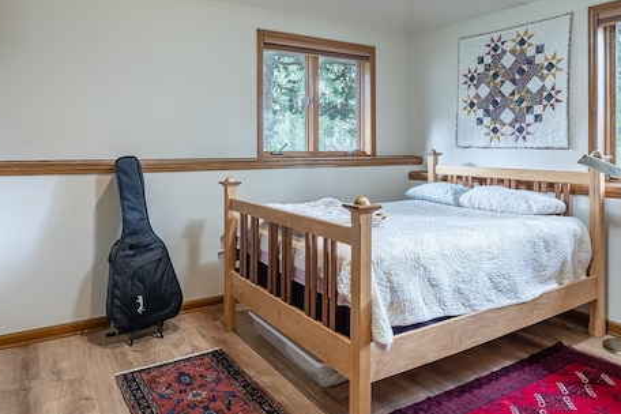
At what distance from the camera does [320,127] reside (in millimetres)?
4195

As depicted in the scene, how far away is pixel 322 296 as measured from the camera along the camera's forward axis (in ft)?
7.34

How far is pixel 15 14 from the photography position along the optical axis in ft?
9.87

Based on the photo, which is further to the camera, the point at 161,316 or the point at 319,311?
the point at 161,316

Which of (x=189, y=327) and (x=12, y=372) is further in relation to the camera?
(x=189, y=327)

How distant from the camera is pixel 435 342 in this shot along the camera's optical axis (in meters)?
2.13

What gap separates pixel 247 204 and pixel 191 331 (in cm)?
93

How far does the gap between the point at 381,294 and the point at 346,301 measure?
15 cm

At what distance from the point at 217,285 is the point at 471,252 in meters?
2.03

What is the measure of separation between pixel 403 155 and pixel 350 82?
82cm

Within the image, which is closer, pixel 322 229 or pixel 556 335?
pixel 322 229

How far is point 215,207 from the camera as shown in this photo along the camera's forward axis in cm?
366

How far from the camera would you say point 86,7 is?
319 cm

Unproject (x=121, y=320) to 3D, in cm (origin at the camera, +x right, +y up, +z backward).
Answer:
(-108, -66, -295)

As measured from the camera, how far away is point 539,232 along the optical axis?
2637 millimetres

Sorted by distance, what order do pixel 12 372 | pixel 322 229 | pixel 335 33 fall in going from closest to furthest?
pixel 322 229 → pixel 12 372 → pixel 335 33

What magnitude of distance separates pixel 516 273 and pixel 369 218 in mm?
1053

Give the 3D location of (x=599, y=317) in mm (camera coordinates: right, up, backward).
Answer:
(1781, -683, -2941)

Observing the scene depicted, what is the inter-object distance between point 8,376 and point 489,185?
3.13m

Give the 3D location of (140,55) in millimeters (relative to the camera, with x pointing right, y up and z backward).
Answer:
(-1084, 975, -3364)

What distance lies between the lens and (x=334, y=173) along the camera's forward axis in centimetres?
412

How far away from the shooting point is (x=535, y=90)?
338 centimetres

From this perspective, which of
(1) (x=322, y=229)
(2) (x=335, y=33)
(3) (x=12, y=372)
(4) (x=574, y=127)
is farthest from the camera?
(2) (x=335, y=33)
